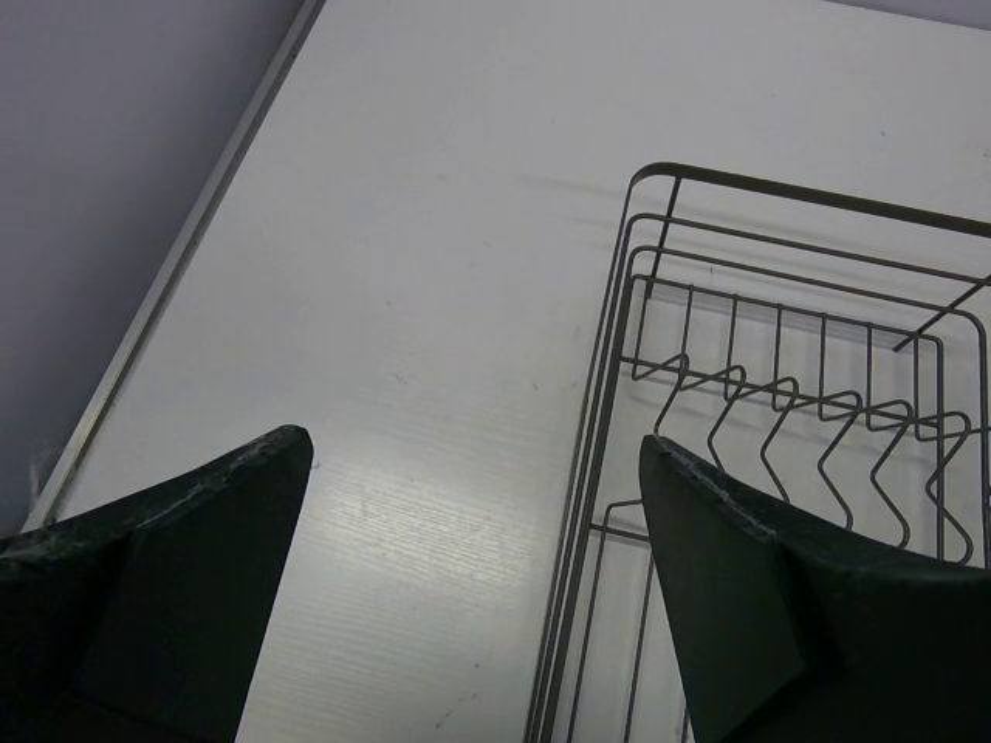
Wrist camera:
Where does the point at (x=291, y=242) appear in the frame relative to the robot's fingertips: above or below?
Above.
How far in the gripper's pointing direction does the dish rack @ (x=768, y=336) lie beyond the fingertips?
About 8.1 in.
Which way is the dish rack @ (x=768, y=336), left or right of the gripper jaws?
Right.
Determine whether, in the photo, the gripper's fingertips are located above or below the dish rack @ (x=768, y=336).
Below.
